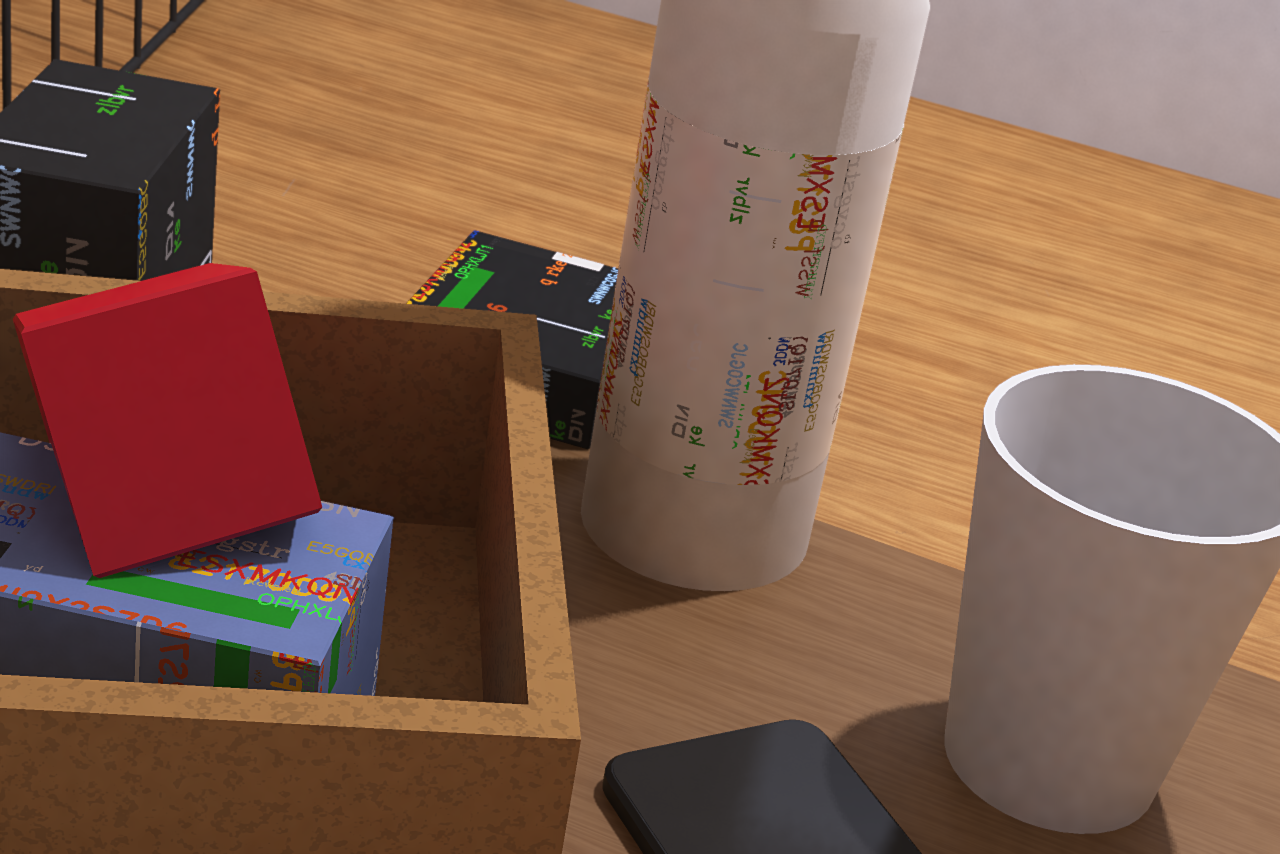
### Estimate the distance that separates the block seen at column 168, row 414 and the cup seen at column 1099, row 595.
23.7 centimetres.

### Estimate the distance that separates the point at column 747, row 850 and the point at column 442, row 290.
27.3 centimetres.

### Estimate the distance that separates the point at column 1220, row 395 and the point at column 317, row 177.
38.0 centimetres.

### Estimate the distance that separates the point at column 999, row 764 and the point at column 155, row 205.
31.6 centimetres.

### In this picture, how far from the camera is the point at column 317, row 177?
87.9 centimetres.

